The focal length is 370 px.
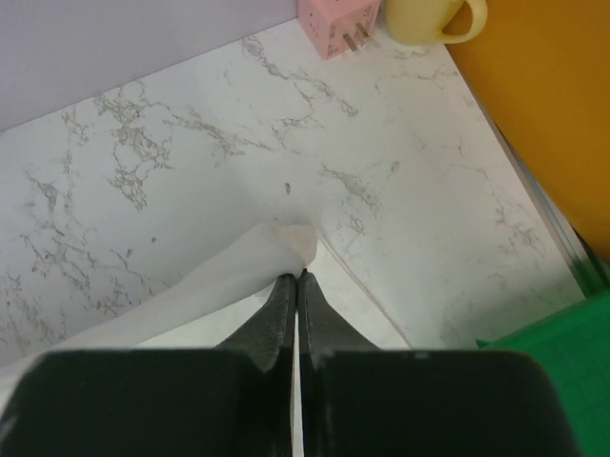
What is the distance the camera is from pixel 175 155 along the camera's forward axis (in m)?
0.382

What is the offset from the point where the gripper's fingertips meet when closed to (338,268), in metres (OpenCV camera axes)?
(0.036, 0.018, 0.214)

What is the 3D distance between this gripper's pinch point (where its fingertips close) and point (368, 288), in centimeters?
22.4

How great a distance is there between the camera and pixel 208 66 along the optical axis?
1.311ft

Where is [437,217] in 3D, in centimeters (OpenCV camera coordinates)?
(13.4, -1.2, 37.3)

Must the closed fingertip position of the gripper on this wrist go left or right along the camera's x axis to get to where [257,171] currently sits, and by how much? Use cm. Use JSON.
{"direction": "left", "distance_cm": 4.4}

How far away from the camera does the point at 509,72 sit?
0.360 metres

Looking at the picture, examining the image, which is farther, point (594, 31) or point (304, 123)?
point (304, 123)

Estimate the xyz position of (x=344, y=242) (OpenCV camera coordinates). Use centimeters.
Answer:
(4.1, 1.3, 36.8)

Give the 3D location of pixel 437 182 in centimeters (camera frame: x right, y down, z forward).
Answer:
(13.7, -4.8, 37.9)

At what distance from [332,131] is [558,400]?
375 mm

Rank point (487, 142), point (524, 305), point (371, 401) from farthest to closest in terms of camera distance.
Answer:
point (487, 142) → point (524, 305) → point (371, 401)

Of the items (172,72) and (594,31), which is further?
(172,72)

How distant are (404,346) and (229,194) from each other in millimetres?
225

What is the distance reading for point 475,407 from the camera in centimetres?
3.1

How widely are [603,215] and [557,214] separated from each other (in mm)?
43

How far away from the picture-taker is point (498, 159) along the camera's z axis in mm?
385

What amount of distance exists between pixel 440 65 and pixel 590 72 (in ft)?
0.471

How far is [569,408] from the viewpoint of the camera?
1.118 ft

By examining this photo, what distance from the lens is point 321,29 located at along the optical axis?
14.54 inches

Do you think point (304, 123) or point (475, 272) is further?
point (304, 123)

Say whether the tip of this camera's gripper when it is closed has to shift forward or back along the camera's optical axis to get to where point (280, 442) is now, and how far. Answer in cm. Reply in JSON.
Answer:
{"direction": "back", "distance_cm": 8.1}

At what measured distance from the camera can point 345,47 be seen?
39.6 centimetres

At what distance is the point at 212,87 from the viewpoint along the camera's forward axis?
1.297 feet

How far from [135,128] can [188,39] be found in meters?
0.105

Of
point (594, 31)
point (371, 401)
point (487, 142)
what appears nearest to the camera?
point (371, 401)

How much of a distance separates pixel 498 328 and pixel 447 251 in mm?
87
